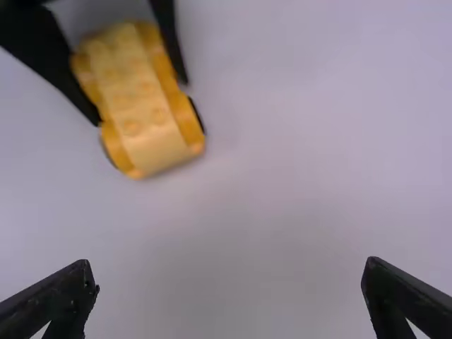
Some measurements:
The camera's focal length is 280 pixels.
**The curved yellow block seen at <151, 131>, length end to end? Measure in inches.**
3.4 inches.

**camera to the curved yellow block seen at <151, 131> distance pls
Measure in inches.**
6.0 inches.

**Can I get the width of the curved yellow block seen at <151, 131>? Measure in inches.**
1.9 inches.

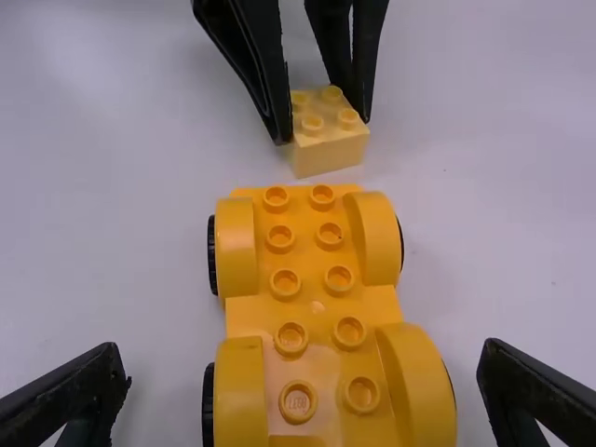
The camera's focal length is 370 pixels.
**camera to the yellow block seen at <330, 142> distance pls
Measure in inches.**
5.9 inches.

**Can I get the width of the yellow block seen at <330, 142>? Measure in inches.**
1.2 inches.

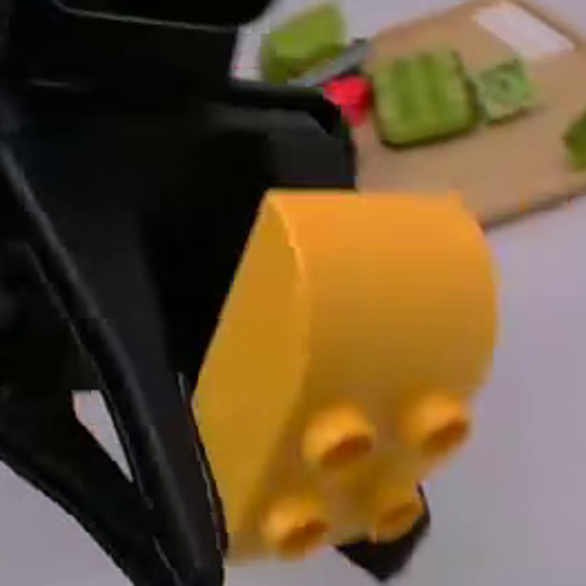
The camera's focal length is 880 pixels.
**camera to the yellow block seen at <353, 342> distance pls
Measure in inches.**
4.1 inches.

